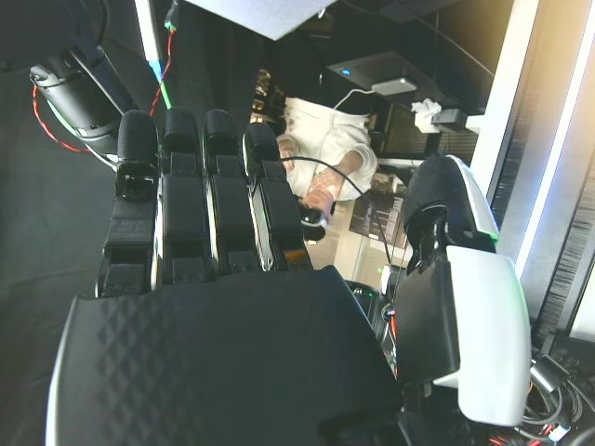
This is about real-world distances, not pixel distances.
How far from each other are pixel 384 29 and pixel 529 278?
0.64 m

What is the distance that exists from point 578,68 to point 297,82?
995mm

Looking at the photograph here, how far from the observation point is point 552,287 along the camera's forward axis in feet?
1.13

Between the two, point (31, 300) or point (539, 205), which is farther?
point (31, 300)

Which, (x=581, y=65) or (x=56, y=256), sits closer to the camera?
(x=581, y=65)

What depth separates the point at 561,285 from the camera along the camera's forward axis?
33.8cm

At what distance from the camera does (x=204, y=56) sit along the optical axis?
0.73 meters

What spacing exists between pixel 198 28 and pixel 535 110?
0.73 meters

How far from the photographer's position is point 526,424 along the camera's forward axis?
0.29 meters

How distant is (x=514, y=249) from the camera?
0.38 meters

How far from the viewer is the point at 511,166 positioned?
1.263 ft

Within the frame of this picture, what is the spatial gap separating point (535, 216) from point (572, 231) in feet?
0.14

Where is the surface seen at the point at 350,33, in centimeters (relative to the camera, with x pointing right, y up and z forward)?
(12.9, 54.2, 76.0)

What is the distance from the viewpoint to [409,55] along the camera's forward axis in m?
0.71

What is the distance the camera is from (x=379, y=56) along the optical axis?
0.72 meters

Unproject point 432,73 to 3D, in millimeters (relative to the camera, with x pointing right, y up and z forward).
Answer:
(353, 448, 779)

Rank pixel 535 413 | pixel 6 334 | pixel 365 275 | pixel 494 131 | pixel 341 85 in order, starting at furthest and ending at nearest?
pixel 365 275, pixel 341 85, pixel 6 334, pixel 494 131, pixel 535 413

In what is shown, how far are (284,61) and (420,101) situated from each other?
20.47 inches

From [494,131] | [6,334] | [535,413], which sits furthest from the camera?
[6,334]

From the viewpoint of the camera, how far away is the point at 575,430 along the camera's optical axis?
0.26 metres

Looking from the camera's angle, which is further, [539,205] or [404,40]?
[404,40]

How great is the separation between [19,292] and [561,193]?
38.94 inches

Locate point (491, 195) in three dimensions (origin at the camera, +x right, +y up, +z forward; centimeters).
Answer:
(26.4, 6.3, 40.5)
